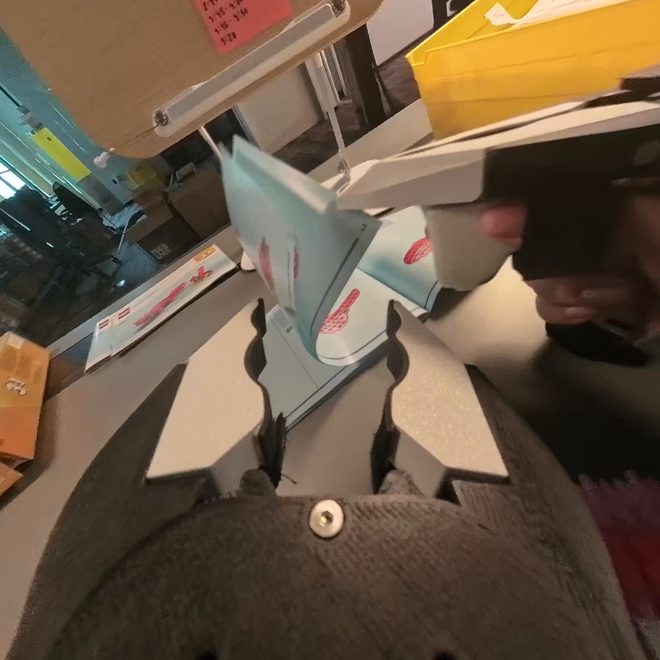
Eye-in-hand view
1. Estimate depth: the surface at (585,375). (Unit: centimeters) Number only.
14.4
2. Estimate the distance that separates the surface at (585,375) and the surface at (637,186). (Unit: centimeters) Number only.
9.9
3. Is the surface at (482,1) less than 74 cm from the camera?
Yes
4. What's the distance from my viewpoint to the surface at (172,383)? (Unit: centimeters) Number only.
8.3
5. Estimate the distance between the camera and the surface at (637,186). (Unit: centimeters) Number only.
8.3
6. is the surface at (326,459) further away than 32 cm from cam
No
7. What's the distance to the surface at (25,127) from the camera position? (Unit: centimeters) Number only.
464.6
